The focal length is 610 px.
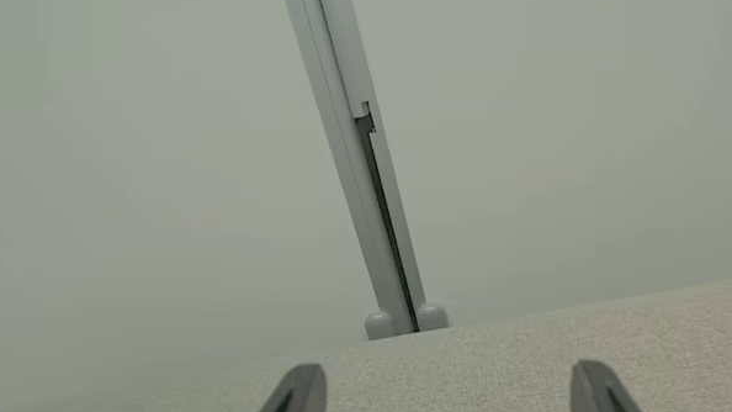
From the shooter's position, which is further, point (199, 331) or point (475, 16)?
point (199, 331)

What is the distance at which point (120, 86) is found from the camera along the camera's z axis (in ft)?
2.58

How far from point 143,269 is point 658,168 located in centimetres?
67.6

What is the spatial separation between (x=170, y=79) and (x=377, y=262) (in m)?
0.32

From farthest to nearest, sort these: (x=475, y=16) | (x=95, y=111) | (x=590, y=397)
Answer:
(x=95, y=111) → (x=475, y=16) → (x=590, y=397)

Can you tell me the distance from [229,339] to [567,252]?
484mm

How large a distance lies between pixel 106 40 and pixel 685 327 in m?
0.69

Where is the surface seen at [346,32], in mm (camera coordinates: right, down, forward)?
(-19, -187, 729)

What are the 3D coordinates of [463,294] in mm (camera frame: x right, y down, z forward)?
(130, 116, 800)

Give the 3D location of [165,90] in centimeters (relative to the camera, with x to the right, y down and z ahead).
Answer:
(-23.2, -12.9, 78.0)

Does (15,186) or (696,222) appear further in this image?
(15,186)

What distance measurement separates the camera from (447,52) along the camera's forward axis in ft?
2.35

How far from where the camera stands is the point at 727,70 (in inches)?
26.46

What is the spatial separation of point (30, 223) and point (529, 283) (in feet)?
2.17

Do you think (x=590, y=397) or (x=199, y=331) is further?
(x=199, y=331)

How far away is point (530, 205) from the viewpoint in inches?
29.57

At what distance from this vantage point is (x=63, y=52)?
2.573 feet

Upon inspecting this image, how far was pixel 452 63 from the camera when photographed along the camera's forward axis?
0.72m

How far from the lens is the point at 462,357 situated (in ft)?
1.34

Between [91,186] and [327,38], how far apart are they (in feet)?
1.17

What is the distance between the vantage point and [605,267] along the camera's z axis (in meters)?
0.76

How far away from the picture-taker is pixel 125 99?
79.0 centimetres

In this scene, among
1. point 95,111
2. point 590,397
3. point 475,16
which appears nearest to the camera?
point 590,397
